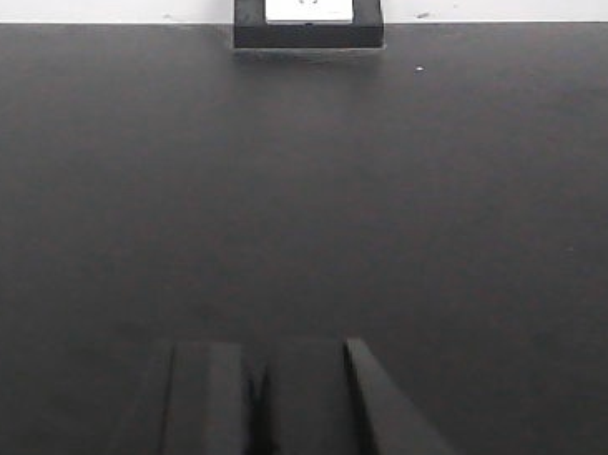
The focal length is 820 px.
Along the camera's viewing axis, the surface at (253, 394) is 10 cm out.
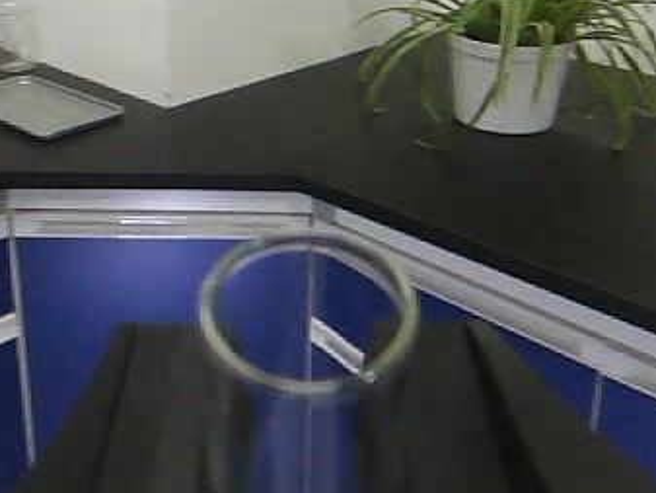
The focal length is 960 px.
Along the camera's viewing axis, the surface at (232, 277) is 10 cm out.
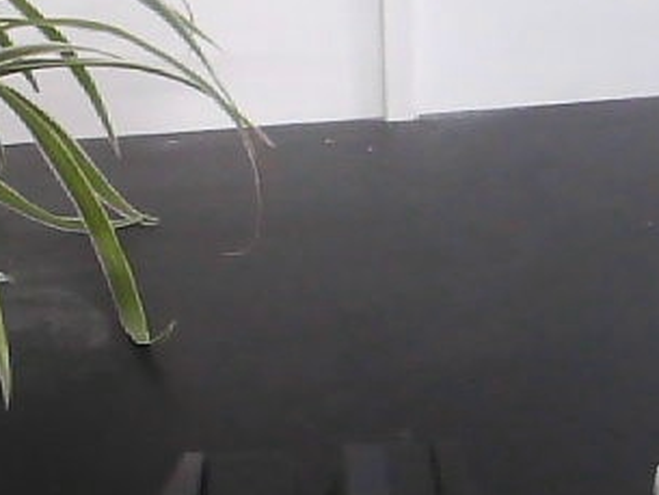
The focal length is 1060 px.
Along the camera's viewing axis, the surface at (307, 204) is 72 cm out.
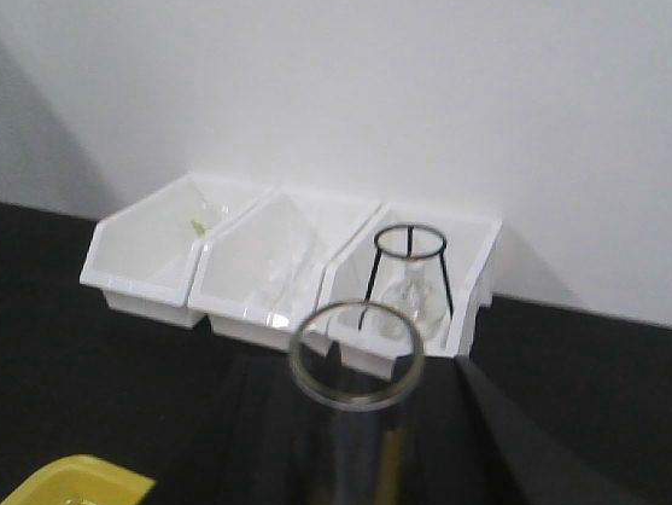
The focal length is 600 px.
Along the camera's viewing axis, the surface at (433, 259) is 65 cm out.
